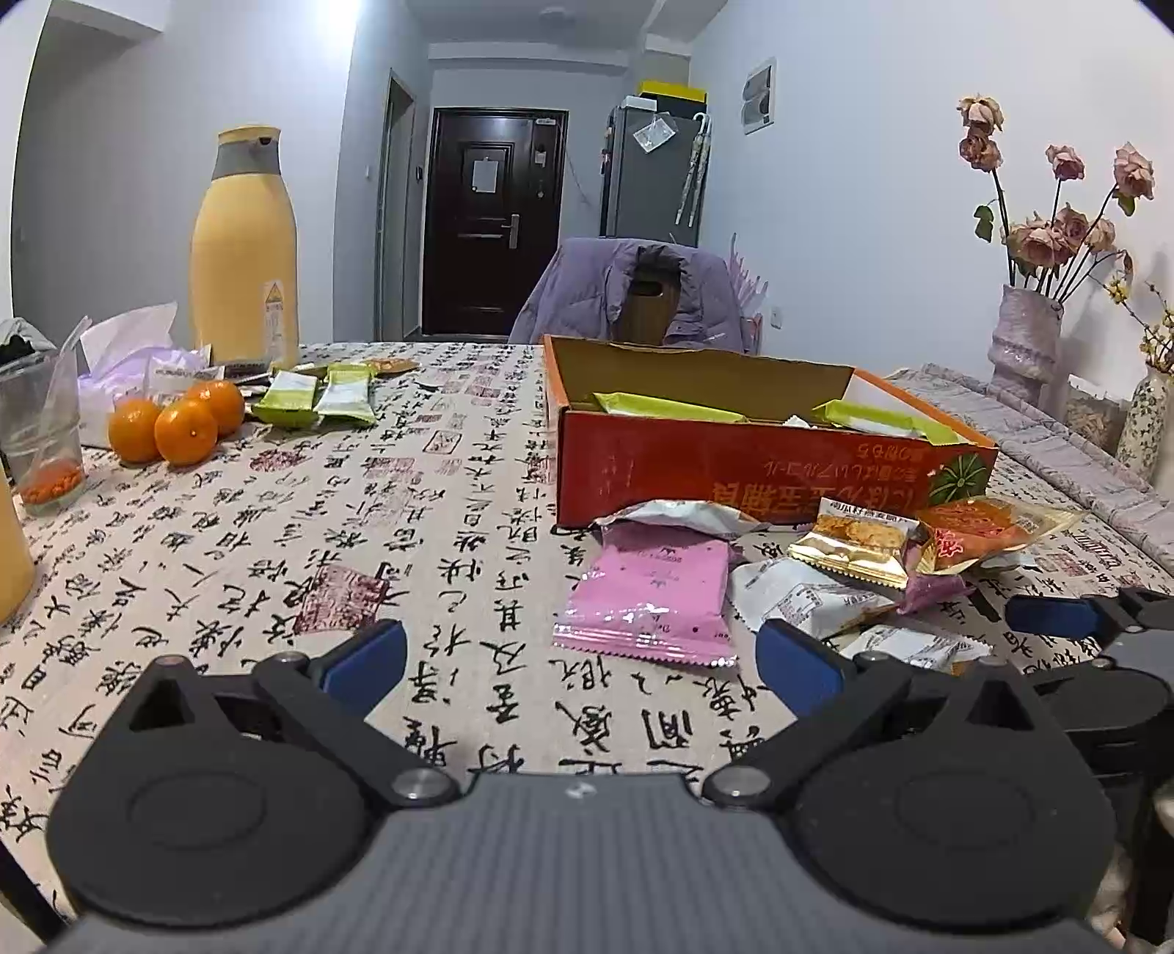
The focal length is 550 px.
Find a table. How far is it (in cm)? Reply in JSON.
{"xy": [257, 558], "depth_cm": 25.2}
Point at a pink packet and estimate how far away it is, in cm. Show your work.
Location: (649, 595)
Edges: (578, 582), (723, 603)
Size in pixels = √((723 - 578)² + (603 - 582)²) = 147 px
Physical size ≈ 6.4 cm
Depth = focal length × physical size / size in pixels = 550 × 6.4 / 147 = 23.9 cm
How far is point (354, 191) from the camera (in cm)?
252.6
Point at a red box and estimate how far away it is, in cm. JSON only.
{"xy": [734, 466], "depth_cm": 30.1}
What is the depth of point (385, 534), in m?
0.288
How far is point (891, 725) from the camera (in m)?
0.080
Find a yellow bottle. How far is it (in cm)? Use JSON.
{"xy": [245, 243], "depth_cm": 47.8}
